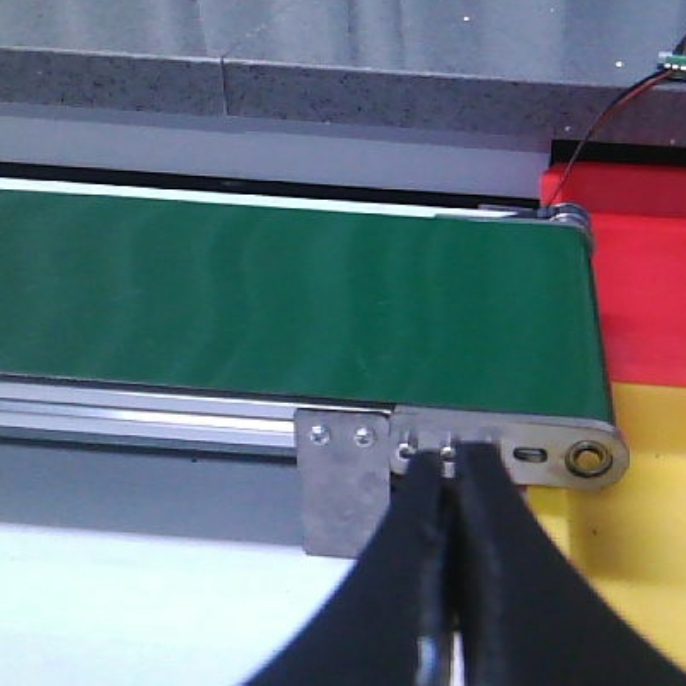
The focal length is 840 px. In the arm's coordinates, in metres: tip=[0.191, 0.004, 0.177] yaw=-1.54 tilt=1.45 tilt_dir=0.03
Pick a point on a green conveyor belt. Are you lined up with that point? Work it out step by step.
Green conveyor belt: at (456, 313)
Where the gripper would land if it went straight down: below the picture
Error right in the picture ≈ 0.002 m
Error up in the picture ≈ 0.212 m
Picture right, in the arm's axes = (cos(yaw), sin(yaw)) = (cos(-1.54), sin(-1.54)) = (0.031, -1.000)
Picture up, in the arm's axes = (-sin(yaw), cos(yaw)) = (1.000, 0.031)
Move = error right × picture right + error up × picture up = 0.002 × (0.031, -1.000) + 0.212 × (1.000, 0.031) = (0.212, 0.005) m
Target = tip + move = (0.191, 0.004) + (0.212, 0.005) = (0.403, 0.009) m
Distance to move = √(0.212² + 0.005²) = 0.212 m
Lined up (within 0.02 m)? 0.212 ≥ 0.02, so no
